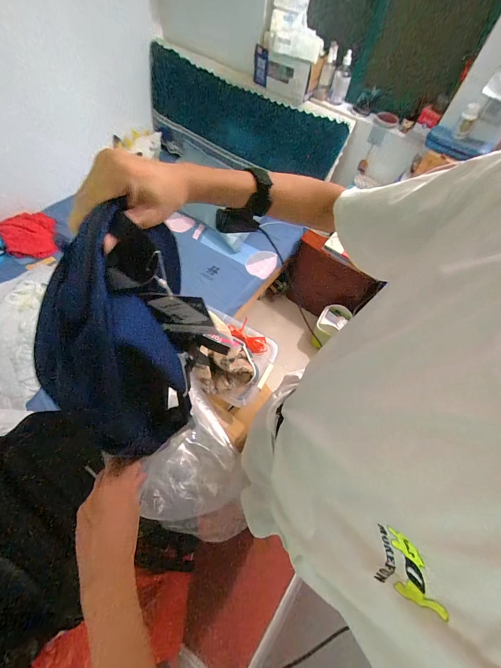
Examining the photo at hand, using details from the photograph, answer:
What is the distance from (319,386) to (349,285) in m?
1.686

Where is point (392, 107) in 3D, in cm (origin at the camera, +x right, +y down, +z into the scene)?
(69.6, -111.4, 140.8)

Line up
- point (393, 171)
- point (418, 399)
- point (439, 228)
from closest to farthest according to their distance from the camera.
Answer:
1. point (418, 399)
2. point (439, 228)
3. point (393, 171)

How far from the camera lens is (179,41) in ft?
4.904

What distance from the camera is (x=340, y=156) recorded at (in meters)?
1.377

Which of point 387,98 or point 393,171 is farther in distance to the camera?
point 393,171

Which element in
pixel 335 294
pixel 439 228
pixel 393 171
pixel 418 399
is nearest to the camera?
pixel 418 399

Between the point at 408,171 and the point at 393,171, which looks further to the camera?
the point at 393,171

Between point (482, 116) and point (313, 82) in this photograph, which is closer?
point (482, 116)

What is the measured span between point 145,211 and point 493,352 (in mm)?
329

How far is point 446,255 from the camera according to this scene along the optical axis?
10.51 inches

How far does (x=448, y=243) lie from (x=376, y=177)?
60.75 inches

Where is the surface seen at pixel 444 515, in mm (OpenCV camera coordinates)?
(120, 112, 177)

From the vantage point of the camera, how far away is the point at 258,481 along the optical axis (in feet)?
1.663

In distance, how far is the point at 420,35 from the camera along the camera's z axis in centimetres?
122.9

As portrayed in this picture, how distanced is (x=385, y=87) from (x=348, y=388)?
64.65 inches

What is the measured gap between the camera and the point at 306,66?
127.3 centimetres

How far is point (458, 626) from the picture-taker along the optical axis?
0.533 feet

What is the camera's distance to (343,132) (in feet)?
4.335

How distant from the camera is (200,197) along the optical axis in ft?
1.194

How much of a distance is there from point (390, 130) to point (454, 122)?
31.1cm

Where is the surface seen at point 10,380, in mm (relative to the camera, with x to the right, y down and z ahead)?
(-896, 172, 1069)

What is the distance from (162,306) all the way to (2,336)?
1081mm
